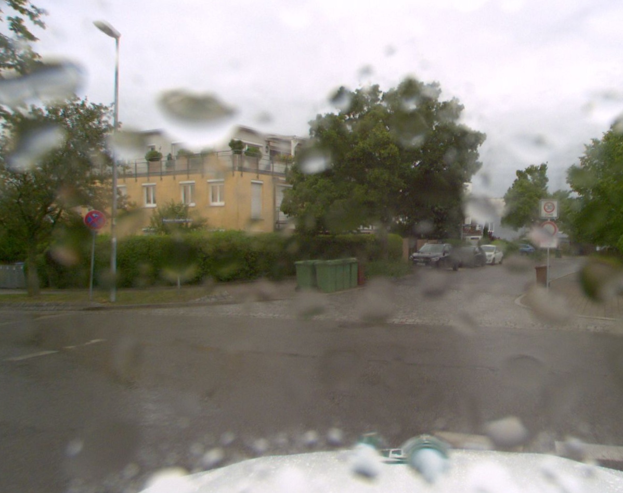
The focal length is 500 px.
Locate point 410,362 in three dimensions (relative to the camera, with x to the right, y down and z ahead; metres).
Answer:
(1.47, 1.66, 7.19)

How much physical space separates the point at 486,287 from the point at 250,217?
14435 millimetres

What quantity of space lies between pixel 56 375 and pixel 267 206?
23.0 m

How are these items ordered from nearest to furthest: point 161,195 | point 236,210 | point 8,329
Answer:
point 8,329 < point 236,210 < point 161,195

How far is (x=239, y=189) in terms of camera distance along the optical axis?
93.2 ft

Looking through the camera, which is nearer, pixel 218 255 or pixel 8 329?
pixel 8 329

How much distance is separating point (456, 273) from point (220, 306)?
15473mm

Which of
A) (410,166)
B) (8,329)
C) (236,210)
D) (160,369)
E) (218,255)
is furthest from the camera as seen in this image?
(236,210)

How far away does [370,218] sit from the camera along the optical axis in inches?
768

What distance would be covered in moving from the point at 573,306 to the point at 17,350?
12957 mm

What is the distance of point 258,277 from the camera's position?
22556 mm

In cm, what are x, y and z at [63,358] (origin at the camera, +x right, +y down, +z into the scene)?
(-385, 177, 882)

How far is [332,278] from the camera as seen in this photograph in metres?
17.4

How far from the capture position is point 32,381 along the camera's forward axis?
23.5 feet

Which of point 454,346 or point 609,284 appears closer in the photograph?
point 454,346

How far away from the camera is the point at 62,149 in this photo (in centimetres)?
1897

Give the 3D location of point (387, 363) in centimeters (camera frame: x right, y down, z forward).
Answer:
(111, 164, 705)

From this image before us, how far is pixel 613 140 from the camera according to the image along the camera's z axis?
21502 millimetres

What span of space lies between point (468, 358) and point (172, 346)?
509 centimetres

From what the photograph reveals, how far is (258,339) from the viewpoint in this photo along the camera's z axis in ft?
31.1

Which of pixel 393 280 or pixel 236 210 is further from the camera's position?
pixel 236 210

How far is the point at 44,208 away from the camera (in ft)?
63.7

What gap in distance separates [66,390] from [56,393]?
0.34 ft
